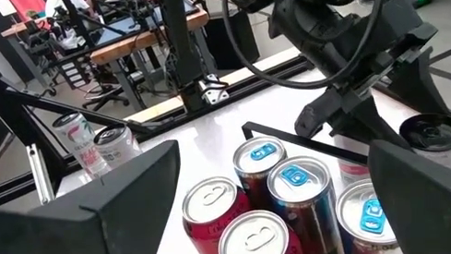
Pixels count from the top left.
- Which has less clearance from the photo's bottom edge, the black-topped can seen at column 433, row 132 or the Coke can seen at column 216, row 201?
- The Coke can
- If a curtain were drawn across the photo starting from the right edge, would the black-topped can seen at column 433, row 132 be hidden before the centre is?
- Yes
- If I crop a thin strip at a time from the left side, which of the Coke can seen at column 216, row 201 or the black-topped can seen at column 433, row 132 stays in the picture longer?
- The black-topped can
